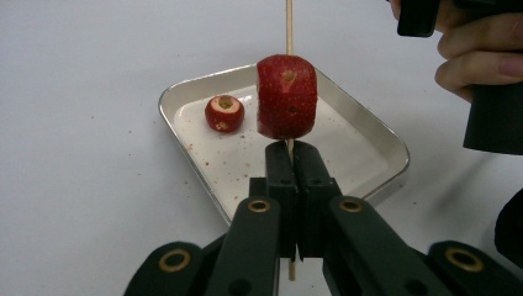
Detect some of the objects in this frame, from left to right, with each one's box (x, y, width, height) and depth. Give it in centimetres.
1. metal tray: [159, 65, 251, 157], 21.0 cm
2. red fruit: [205, 95, 39, 38], 19.2 cm

